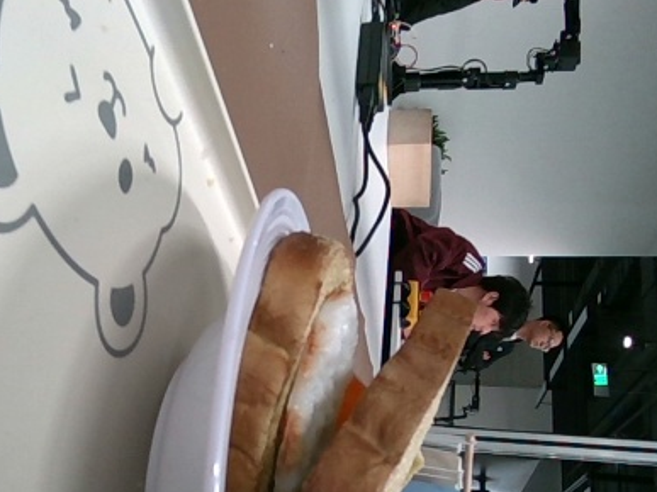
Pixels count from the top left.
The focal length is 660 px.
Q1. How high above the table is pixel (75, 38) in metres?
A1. About 0.000 m.

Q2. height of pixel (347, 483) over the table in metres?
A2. About 0.073 m.

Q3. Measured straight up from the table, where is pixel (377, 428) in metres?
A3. About 0.080 m.

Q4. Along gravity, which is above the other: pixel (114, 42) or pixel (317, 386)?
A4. Pixel (317, 386).

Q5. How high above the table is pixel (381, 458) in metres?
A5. About 0.081 m.

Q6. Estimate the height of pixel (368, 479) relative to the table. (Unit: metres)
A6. About 0.079 m.

